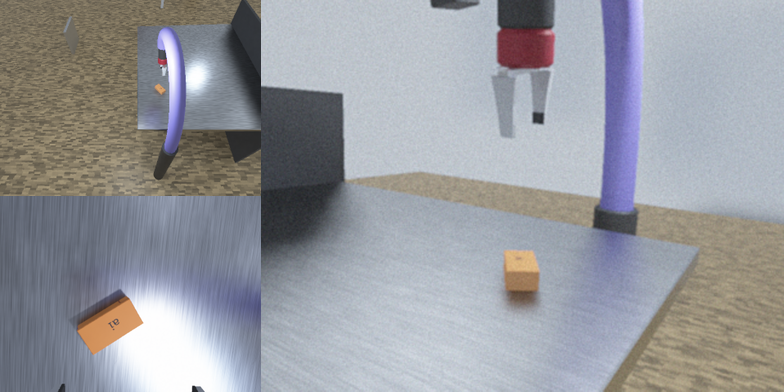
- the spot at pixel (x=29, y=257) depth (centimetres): 28.0
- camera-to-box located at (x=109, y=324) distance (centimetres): 28.6
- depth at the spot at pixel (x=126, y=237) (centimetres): 29.9
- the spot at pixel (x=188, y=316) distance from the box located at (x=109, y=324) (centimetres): 11.6
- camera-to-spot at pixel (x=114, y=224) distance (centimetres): 29.4
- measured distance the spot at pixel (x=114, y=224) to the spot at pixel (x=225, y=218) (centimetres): 15.2
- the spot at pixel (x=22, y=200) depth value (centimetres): 27.1
